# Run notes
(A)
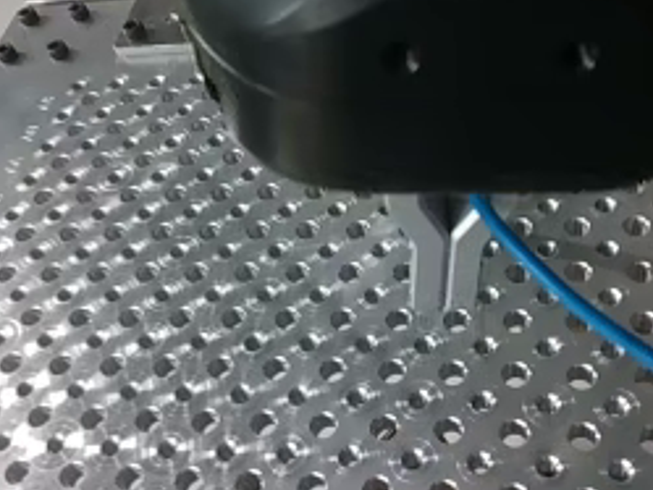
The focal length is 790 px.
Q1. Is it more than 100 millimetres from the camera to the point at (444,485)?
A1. yes

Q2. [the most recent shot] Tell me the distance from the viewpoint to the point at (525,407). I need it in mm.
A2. 242 millimetres

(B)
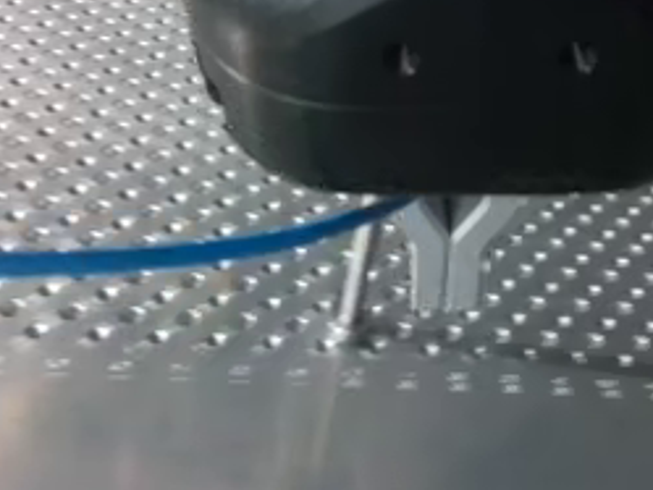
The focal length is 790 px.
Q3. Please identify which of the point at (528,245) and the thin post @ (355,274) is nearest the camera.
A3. the thin post @ (355,274)

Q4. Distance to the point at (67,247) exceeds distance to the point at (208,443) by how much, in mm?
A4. 60 millimetres

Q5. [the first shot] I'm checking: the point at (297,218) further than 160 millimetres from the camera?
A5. yes

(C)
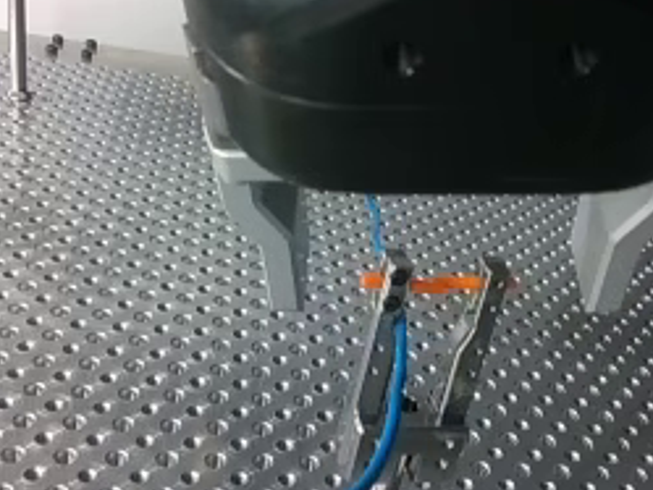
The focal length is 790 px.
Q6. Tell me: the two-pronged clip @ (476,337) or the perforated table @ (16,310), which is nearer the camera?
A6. the two-pronged clip

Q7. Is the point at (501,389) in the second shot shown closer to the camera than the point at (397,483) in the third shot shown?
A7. no

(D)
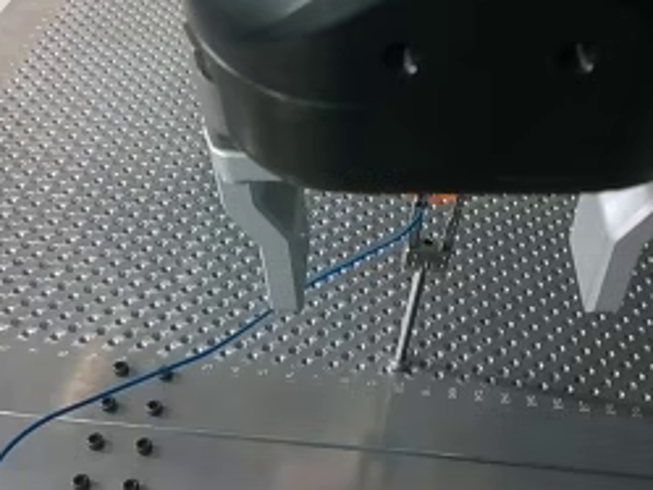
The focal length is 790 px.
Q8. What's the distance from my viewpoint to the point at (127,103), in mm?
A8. 818 millimetres

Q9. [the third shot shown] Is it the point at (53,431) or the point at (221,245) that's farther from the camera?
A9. the point at (221,245)

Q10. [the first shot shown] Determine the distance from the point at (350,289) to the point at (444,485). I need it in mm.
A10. 79 millimetres

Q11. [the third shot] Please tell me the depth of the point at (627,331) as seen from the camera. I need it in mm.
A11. 486 millimetres

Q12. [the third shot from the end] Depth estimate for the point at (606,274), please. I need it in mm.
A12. 352 millimetres

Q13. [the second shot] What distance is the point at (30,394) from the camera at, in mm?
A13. 264 millimetres

